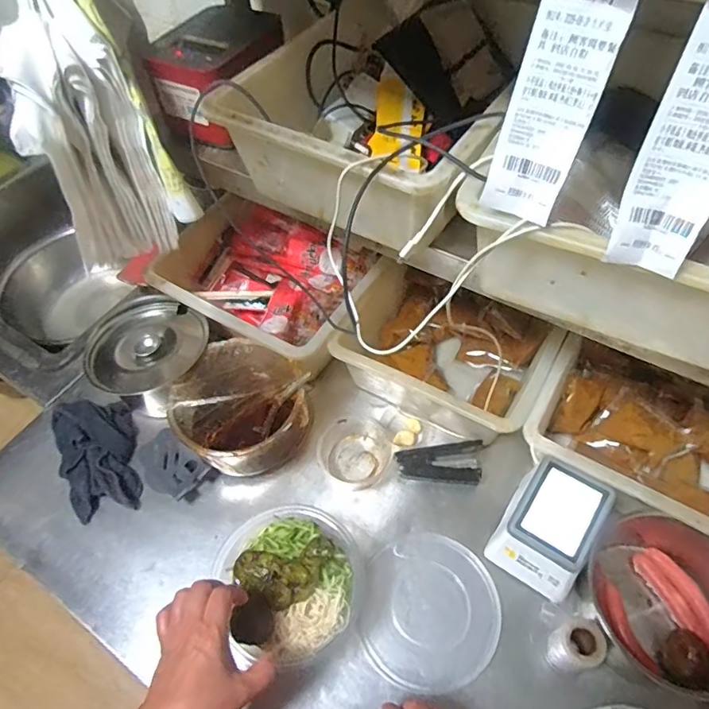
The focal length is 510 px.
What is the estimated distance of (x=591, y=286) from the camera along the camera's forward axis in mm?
425

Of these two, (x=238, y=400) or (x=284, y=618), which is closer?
(x=284, y=618)

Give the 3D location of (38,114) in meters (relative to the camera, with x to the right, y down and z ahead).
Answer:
(-0.337, -0.256, 0.546)

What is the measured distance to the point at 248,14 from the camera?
2.224 ft

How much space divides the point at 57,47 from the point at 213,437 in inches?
18.06

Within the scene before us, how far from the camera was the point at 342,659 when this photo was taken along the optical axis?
0.582 metres

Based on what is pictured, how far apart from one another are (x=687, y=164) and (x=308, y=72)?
449mm

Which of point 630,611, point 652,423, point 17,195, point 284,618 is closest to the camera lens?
point 284,618

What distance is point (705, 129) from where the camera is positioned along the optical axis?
304 mm

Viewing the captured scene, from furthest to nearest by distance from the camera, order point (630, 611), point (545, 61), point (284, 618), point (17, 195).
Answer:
point (17, 195) → point (630, 611) → point (284, 618) → point (545, 61)

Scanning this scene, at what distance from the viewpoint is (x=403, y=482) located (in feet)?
2.281

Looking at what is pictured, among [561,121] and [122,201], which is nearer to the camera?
[561,121]

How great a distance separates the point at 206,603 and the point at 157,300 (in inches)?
19.87

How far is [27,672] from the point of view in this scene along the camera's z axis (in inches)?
53.31

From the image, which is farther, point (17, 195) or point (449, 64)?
point (17, 195)

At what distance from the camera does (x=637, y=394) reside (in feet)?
2.323

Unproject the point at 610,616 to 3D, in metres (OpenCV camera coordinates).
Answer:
(0.295, 0.301, 0.589)

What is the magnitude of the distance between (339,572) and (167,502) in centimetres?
27.4

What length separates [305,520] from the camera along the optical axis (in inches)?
24.17

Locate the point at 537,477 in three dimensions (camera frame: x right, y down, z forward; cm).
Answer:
(22.2, 14.9, 62.1)

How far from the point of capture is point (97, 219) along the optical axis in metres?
0.659

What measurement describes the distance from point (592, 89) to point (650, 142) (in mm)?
49

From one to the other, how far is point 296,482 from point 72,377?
44.3cm
